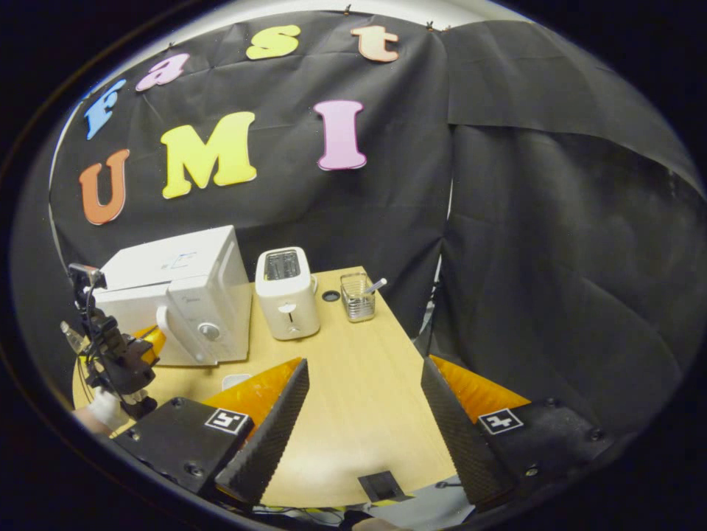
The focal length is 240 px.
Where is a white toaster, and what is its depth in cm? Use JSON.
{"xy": [285, 296], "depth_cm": 48.4}
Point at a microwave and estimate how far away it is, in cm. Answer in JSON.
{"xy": [179, 296], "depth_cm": 32.6}
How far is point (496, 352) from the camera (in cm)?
76.6
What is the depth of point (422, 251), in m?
1.014
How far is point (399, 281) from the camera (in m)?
1.081
